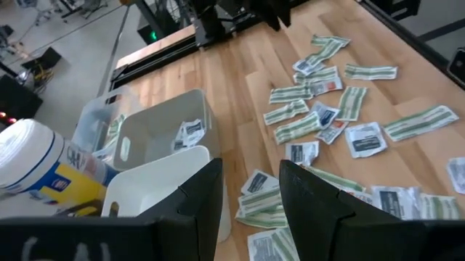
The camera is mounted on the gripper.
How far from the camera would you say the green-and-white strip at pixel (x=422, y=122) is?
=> around 34.8 centimeters
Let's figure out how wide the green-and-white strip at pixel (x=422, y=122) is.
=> around 3.4 centimeters
